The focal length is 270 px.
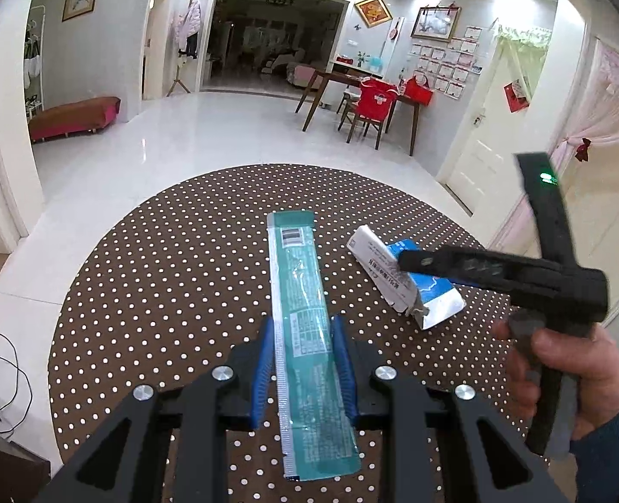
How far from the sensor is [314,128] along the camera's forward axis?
286.9 centimetres

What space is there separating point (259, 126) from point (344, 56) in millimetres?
2359

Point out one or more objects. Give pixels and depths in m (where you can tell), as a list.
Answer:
- round brown polka-dot table [171,279]: 0.193 m
- white tiled floor [197,141]: 2.008 m
- red bench [72,115]
- box [390,277]: 0.227 m
- white door [480,133]: 2.085 m
- long teal wrapper [302,326]: 0.118 m

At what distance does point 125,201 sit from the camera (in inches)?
49.70

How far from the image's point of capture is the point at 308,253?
0.472 ft

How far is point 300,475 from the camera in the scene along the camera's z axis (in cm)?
7.3

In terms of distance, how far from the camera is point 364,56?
3.444 meters

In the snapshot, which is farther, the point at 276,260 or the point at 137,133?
the point at 137,133

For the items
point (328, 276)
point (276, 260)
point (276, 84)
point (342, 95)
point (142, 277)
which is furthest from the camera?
point (276, 84)

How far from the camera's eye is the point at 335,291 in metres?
0.229

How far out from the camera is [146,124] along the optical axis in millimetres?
2171

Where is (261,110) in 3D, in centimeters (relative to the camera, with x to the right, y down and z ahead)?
(-60.8, -182.2, 304.8)

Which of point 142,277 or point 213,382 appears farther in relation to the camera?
point 142,277

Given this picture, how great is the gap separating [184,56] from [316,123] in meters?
2.383

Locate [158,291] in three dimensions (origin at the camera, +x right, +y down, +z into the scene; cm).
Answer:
(-11.8, 3.1, 18.2)

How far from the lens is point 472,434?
0.156ft

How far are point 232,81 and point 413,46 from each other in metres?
3.163

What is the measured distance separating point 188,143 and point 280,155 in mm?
809
